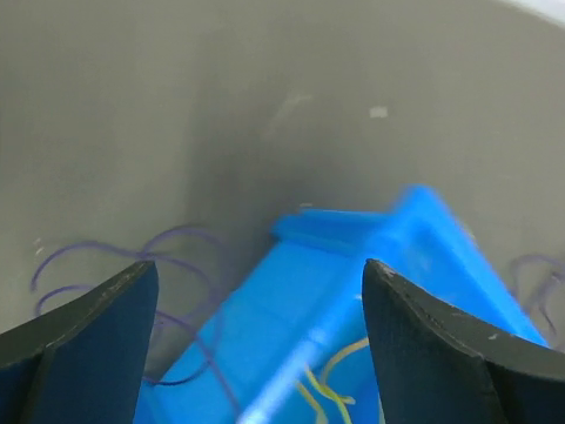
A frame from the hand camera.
depth at the surface at x=61, y=100 (inches):
9.6
Distance (the surface at x=414, y=378, the surface at x=338, y=183) (inches):
9.2
the surface at x=156, y=332/the surface at x=338, y=183 farther from lens:
surface at x=338, y=183
the surface at x=253, y=215 observed depth (inches):
11.7
depth reading for the surface at x=169, y=302 (inches):
10.9
more distant of the surface at x=203, y=345 / the surface at x=414, y=378:
surface at x=203, y=345
